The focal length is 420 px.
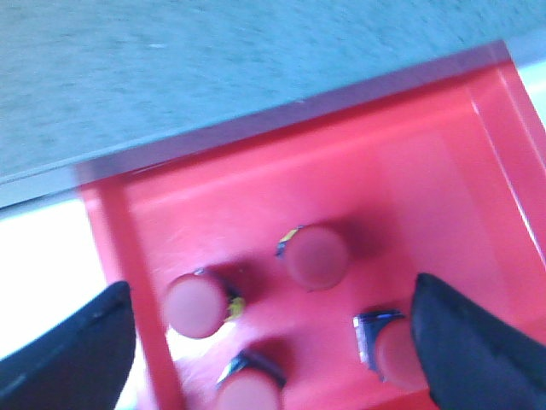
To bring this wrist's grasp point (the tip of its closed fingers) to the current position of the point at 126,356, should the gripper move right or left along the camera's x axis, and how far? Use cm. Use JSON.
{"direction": "left", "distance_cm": 3.9}

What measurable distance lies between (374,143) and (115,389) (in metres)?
0.273

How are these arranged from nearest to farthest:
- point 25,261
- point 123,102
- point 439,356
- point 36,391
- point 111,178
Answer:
1. point 36,391
2. point 439,356
3. point 123,102
4. point 111,178
5. point 25,261

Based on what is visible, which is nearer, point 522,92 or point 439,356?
point 439,356

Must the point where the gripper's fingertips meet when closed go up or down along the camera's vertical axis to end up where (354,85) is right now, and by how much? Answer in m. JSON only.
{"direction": "up", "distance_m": 0.096}

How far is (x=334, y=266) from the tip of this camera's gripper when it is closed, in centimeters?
12.7

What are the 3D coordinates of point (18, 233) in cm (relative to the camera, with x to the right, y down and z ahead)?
(-19.1, 2.9, 32.1)

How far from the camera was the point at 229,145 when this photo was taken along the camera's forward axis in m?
0.318

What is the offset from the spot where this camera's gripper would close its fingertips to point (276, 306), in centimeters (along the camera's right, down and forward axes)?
(0.2, 5.0, 19.4)

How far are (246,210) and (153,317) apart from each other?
10.0 cm

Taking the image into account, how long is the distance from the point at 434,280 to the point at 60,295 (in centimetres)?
28.9

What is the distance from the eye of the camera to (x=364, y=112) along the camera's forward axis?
0.326 metres

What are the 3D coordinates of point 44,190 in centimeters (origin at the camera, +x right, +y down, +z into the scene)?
(-14.4, -0.3, 27.0)

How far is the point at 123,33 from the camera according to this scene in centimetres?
24.6

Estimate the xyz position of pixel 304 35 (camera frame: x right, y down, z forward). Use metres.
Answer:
(0.020, -0.093, 0.247)

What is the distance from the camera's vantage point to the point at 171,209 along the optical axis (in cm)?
32.2

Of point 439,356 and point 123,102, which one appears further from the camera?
point 123,102

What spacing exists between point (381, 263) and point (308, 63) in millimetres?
158

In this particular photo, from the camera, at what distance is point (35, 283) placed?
0.315 meters

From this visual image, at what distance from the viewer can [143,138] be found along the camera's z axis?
236 mm

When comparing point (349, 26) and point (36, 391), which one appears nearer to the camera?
point (36, 391)

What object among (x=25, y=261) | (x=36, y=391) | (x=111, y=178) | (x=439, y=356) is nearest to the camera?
(x=36, y=391)

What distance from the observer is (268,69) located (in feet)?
0.798

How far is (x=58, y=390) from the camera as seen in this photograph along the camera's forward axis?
76mm

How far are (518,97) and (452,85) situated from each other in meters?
0.048

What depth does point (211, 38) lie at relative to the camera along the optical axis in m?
0.246

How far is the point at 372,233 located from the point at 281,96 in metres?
0.136
